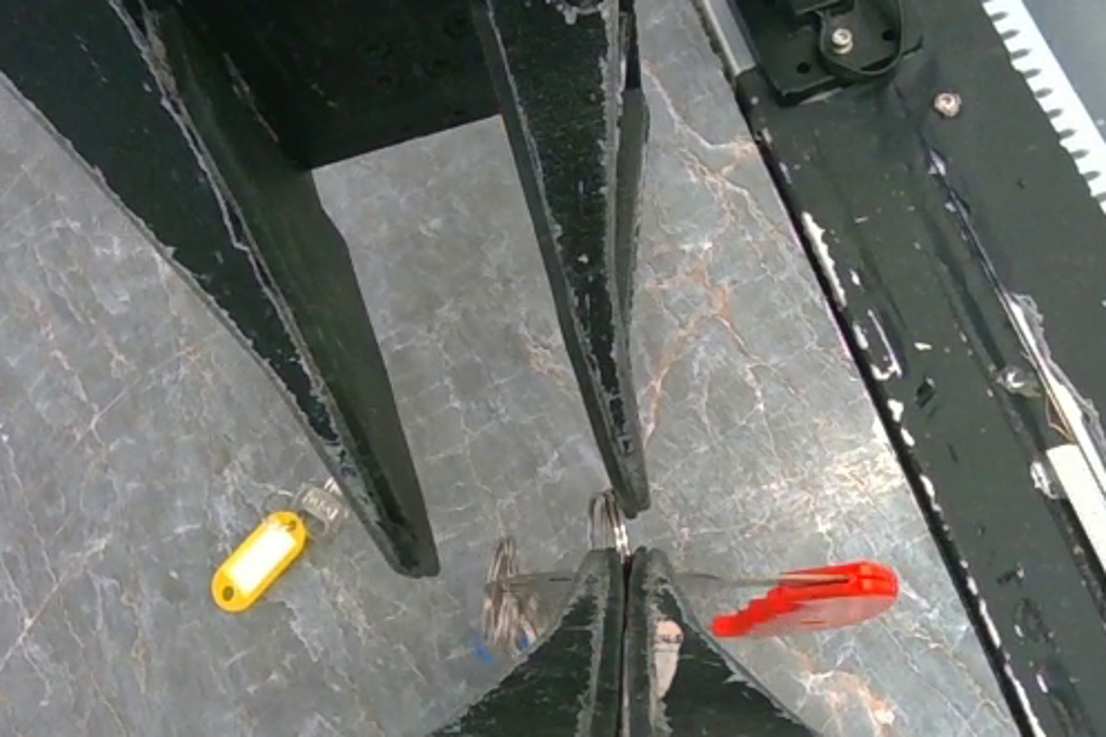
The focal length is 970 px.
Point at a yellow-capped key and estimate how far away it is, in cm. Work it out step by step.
Pixel: (268, 551)
Opposite edges: (218, 604), (300, 516)
Apparent span = sqrt((300 - 218)**2 + (604 - 516)**2) = 120 px
Physical span ~ 5.0 cm
Depth = focal length * physical span / apparent span = 970 * 5.0 / 120 = 40.4 cm
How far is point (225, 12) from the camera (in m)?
0.135
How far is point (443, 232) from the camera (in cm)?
43.4
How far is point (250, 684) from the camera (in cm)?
38.8
